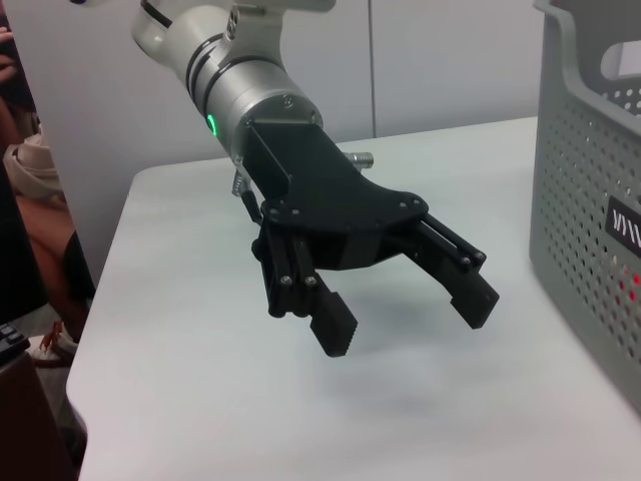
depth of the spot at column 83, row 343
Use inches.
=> The spot at column 83, row 343 sits about 17.5 inches away.
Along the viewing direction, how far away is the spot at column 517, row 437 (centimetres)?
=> 33.6 centimetres, roughly.
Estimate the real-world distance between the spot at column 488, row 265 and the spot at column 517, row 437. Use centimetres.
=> Looks like 17.5 centimetres.
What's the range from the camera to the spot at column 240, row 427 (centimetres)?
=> The spot at column 240, row 427 sits about 35.9 centimetres away.
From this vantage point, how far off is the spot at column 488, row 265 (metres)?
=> Close to 0.485 metres.
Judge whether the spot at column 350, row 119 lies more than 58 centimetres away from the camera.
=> yes
